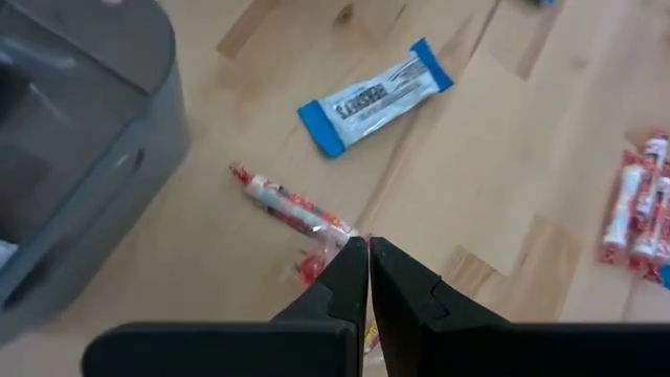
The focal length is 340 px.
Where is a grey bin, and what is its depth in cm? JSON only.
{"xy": [72, 136], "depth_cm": 16.2}
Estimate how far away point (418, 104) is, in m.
0.211
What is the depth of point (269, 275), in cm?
17.4
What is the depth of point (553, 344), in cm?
3.5
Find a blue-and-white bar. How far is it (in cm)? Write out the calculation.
Pixel: (374, 94)
Edge pixels: (310, 137), (435, 59)
Apparent size = √((435 - 310)² + (137 - 59)²) = 147 px
True size ≈ 9.0 cm
Distance = focal length × true size / apparent size = 340 × 9.0 / 147 = 20.8 cm
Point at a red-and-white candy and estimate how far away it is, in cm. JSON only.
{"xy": [283, 201], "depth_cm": 17.9}
